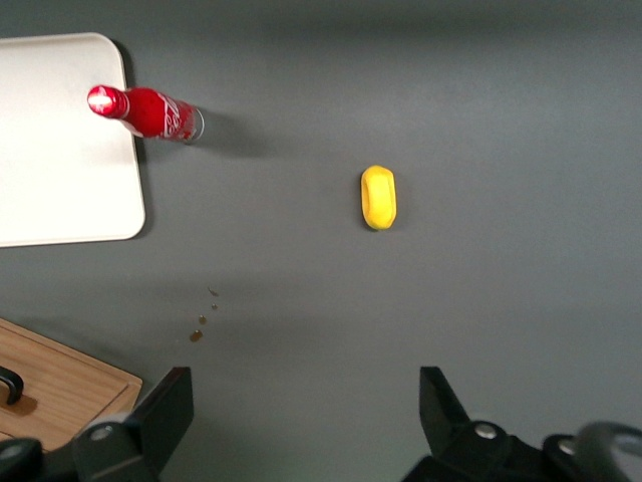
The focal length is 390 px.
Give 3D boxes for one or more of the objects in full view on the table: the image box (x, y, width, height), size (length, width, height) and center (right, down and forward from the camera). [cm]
1. red bottle: [87, 85, 117, 58]; [4.6, 4.6, 18.5]; [-17.5, -13.5, 42.6] cm

